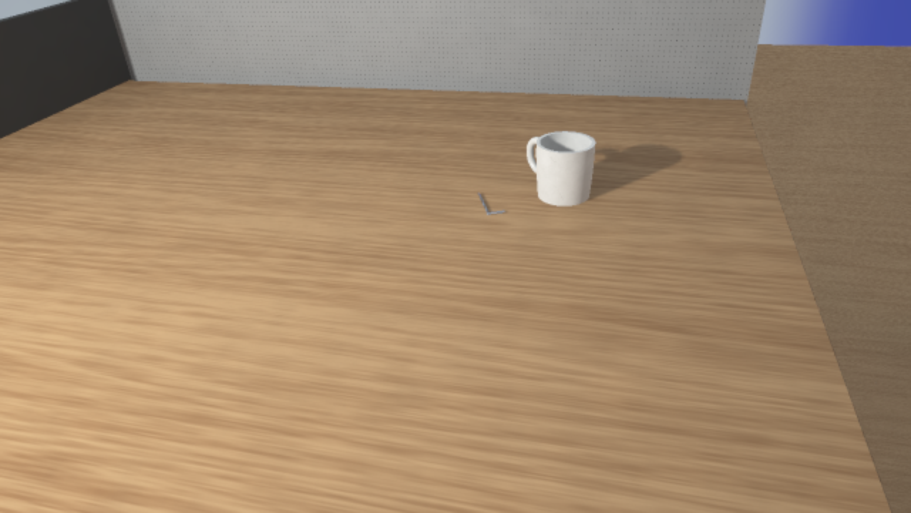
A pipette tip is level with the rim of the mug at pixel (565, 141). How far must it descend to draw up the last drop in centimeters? 7.0
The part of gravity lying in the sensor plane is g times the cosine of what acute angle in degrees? 31
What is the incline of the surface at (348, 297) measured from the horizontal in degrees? 0
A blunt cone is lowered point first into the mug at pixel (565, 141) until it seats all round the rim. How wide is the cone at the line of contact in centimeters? 6.7
